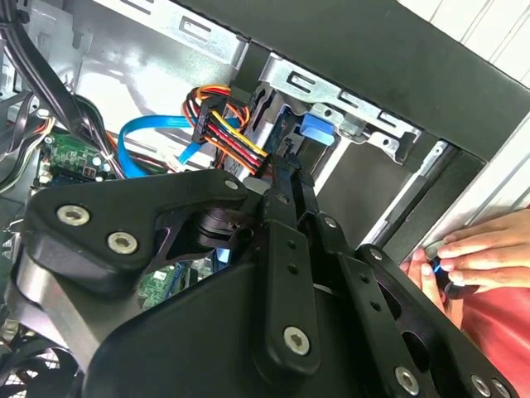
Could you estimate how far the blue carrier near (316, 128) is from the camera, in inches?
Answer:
6.2 inches
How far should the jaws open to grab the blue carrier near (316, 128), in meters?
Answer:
0.010 meters
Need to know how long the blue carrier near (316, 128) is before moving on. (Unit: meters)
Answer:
0.017 meters
